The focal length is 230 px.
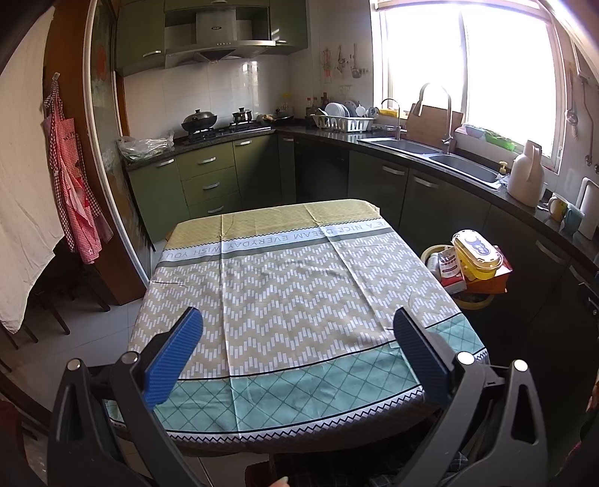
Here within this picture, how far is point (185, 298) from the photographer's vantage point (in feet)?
1.256

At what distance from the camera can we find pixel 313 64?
1678 mm

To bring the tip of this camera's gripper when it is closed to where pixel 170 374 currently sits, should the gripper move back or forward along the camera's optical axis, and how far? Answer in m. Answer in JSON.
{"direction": "back", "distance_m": 0.058}

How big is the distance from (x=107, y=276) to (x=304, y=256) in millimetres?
1350

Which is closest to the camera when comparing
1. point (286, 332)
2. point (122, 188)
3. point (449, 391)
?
point (449, 391)

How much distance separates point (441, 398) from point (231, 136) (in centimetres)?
186.0

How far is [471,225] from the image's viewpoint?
0.701 m

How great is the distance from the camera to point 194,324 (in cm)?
9.8

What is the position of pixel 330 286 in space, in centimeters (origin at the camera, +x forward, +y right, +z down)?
(40.0, 5.9, 7.0)

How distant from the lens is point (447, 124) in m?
0.930

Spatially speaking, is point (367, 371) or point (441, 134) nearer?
point (367, 371)

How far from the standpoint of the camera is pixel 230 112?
1900 millimetres

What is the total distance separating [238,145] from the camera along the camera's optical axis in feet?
5.420

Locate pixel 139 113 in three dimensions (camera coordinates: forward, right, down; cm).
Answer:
(143.4, -140.0, -118.1)

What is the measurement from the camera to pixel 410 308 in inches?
13.59

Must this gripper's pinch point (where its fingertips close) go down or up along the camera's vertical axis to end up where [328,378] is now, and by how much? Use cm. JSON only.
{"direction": "down", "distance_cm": 13.5}

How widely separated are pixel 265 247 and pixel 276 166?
157.6 cm

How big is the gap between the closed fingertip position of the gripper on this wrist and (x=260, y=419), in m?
0.197

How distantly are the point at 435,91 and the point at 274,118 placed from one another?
1.328 meters

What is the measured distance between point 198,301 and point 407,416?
37.9cm

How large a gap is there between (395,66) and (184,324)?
1.972 m

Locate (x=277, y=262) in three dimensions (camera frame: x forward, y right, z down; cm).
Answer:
(46.1, -3.9, 3.2)

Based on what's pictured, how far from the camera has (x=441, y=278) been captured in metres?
0.427

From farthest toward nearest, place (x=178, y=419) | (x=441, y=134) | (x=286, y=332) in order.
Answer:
(x=441, y=134) > (x=286, y=332) > (x=178, y=419)

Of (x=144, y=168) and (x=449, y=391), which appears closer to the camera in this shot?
(x=449, y=391)

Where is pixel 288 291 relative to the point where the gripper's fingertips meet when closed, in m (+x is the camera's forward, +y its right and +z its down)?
(0.265, -0.015, 0.044)
